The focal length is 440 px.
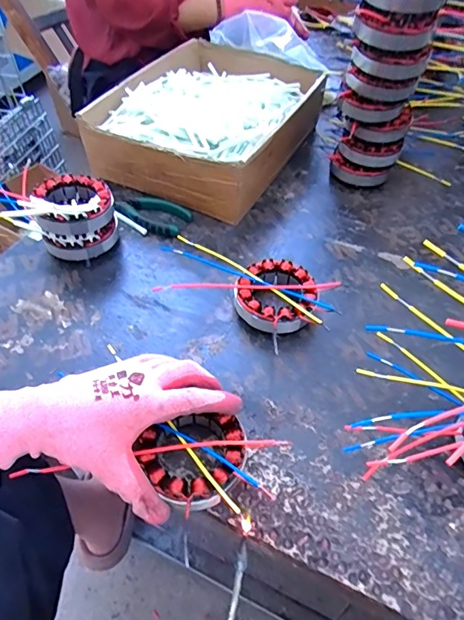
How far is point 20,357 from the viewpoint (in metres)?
0.43

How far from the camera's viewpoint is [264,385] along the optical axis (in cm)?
42.0

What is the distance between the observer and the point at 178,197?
57.2 centimetres

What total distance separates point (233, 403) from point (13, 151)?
3.686 feet

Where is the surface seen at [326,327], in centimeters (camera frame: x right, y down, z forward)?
(10.0, 1.8, 46.8)

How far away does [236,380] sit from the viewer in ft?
1.39

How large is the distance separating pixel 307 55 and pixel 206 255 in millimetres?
377

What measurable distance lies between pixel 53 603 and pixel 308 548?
1.023ft

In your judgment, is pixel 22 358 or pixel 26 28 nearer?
pixel 22 358

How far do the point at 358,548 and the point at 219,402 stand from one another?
0.15 meters

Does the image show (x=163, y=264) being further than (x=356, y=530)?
Yes

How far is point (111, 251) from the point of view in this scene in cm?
52.8

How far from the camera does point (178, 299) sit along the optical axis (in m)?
0.49

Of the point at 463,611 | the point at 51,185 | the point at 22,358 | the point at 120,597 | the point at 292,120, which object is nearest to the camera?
the point at 463,611

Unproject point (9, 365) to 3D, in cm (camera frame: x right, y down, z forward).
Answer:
(-21.6, 5.4, 42.8)

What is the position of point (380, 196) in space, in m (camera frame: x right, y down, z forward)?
(0.211, -0.160, 0.626)

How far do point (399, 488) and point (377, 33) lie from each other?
18.14 inches

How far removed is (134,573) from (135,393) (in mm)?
646

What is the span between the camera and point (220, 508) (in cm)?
34.6

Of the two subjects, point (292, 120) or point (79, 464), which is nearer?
point (79, 464)

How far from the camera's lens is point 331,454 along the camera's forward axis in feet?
1.24

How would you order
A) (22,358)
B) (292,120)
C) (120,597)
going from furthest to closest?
1. (120,597)
2. (292,120)
3. (22,358)

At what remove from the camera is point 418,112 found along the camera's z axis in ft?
2.17
